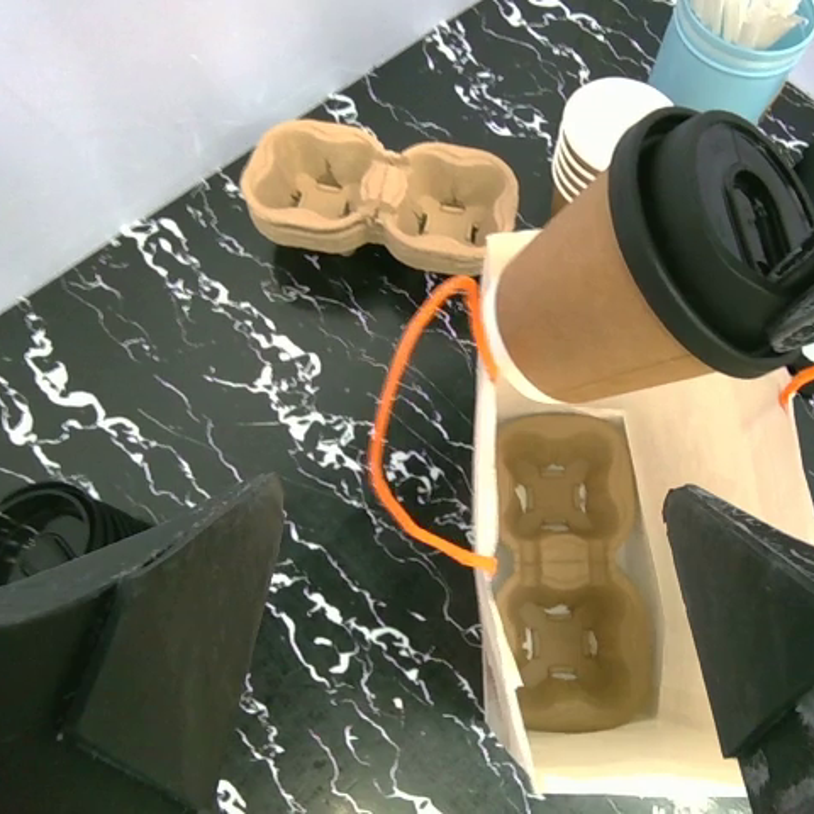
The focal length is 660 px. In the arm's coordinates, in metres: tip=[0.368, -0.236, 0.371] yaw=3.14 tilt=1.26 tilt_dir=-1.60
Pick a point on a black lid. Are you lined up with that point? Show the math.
Black lid: at (711, 211)
Going straight down, the gripper lands at: (441, 626)
Gap right in the image ≈ 0.064 m
Gap up in the image ≈ 0.082 m
Image right, in the arm's axes = (cos(yaw), sin(yaw)) = (cos(3.14), sin(3.14)) = (-1.000, 0.002)
Image up, in the arm's axes = (-sin(yaw), cos(yaw)) = (-0.002, -1.000)
Move = gap right · image right + gap up · image up = 0.064 · (-1.000, 0.002) + 0.082 · (-0.002, -1.000) = (-0.064, -0.082) m
Goal = tip + move = (0.368, -0.236) + (-0.064, -0.082) = (0.304, -0.318) m
Length of the move = √((-0.064)² + (-0.082)²) = 0.104 m
Lined up (within 0.02 m)? 0.104 ≥ 0.02, so no
